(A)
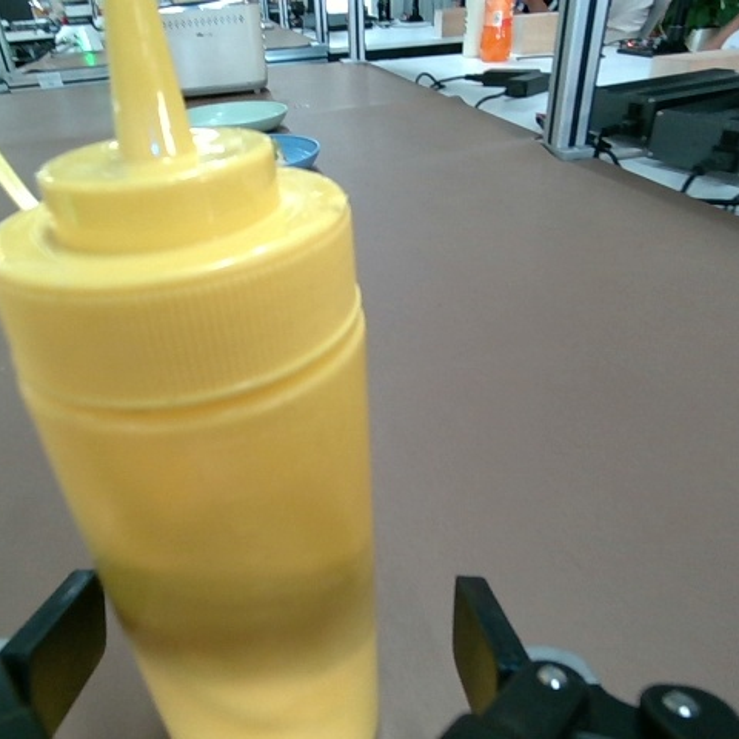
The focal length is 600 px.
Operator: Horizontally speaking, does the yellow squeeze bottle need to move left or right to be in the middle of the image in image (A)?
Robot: Right
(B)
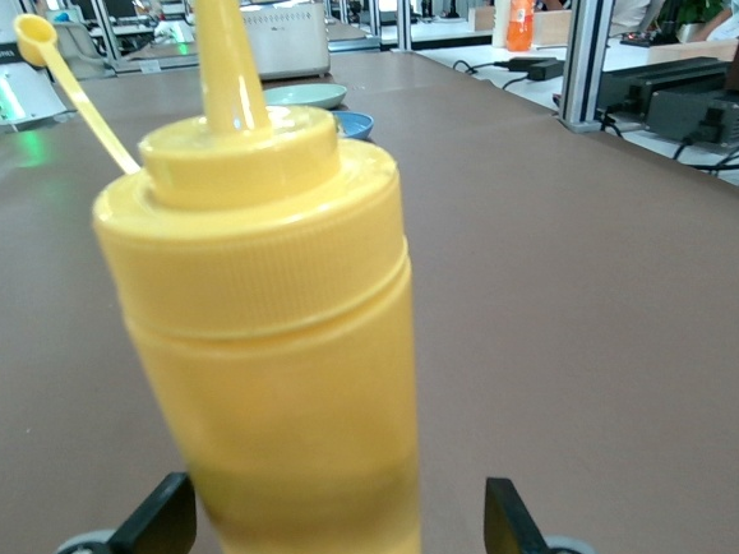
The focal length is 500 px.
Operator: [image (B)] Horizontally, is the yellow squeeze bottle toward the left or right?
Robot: Left
